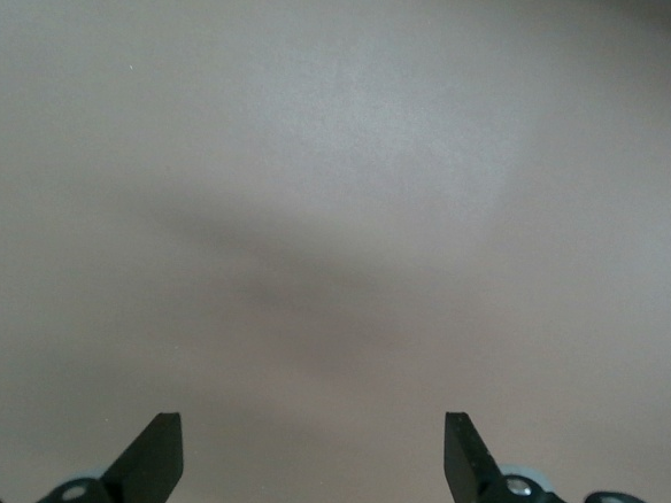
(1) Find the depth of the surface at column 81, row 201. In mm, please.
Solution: 448
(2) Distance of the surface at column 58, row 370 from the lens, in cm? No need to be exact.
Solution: 48
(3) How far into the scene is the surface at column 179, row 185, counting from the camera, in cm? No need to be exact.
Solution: 45
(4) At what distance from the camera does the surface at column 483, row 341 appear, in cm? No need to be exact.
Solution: 48
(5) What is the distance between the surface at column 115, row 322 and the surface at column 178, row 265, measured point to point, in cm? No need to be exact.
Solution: 9
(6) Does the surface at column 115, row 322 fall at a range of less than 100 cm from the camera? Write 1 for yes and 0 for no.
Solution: 1
